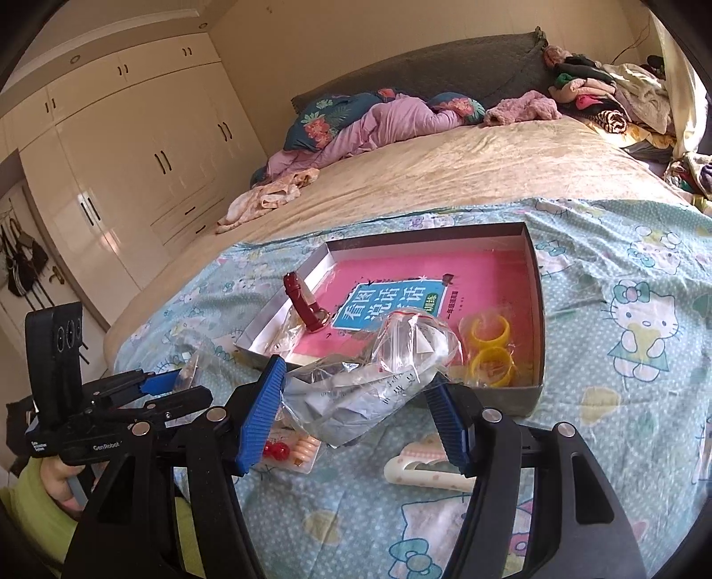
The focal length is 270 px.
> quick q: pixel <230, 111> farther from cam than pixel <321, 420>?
yes
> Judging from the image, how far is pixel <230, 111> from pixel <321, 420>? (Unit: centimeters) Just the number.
318.3
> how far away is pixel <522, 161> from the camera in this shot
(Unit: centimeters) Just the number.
54.9
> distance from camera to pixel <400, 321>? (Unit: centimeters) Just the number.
10.7
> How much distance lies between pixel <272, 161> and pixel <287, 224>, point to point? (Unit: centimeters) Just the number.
90.3
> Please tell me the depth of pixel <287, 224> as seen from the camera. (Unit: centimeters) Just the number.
72.8
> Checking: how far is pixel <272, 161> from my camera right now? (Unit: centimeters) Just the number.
138.0
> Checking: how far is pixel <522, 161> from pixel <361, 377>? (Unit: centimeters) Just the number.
72.7
